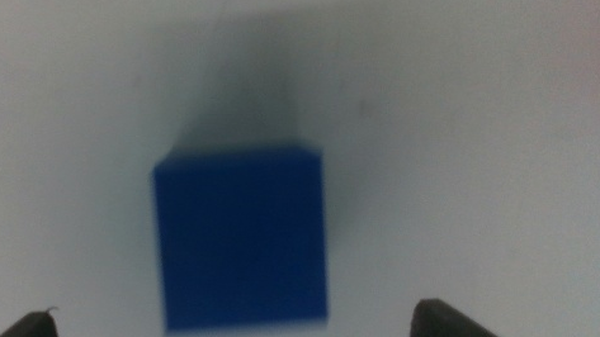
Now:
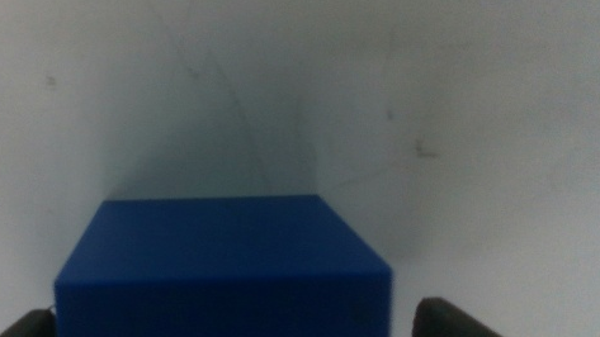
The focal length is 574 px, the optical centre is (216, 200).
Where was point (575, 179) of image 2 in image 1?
[466, 121]
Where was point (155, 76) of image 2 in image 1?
[198, 71]
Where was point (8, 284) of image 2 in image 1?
[113, 204]
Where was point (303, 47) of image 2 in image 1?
[286, 48]
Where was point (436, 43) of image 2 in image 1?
[367, 41]
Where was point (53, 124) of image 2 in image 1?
[139, 103]
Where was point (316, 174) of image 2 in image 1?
[299, 126]
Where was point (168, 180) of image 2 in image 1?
[208, 135]
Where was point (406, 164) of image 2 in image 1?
[355, 116]
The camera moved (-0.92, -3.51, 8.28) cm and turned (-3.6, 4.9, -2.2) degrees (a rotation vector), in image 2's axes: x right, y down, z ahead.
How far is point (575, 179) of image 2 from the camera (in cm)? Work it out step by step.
Same point in image 1: (466, 121)
Lens distortion: small
Corrected for the turn = (466, 121) rotated by (3.6, -4.9, 2.2) degrees = (415, 96)
Disparity in x = 415 − 575 = -160 px
Pixels from centre = 415 − 216 = 199 px
Depth = (focal length × move right − pixels from centre × move ahead) ÷ disparity = (574 × (-0.92) − 199 × 8.28) ÷ (-160) = (-528.08 − 1647.72) ÷ (-160) = -2175.8 ÷ (-160) = 13.6 cm
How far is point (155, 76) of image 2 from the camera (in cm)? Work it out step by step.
Same point in image 1: (198, 71)
Lens distortion: small
Corrected for the turn = (198, 71) rotated by (3.6, -4.9, 2.2) degrees = (154, 30)
Disparity in y = 30 − 76 = -46 px
Pixels from centre = 30 − 200 = -170 px
Depth = (focal length × move down − pixels from centre × move ahead) ÷ disparity = (574 × (-3.51) − (-170) × 8.28) ÷ (-46) = (-2014.74 − (-1407.6)) ÷ (-46) = -607.14 ÷ (-46) = 13.2 cm
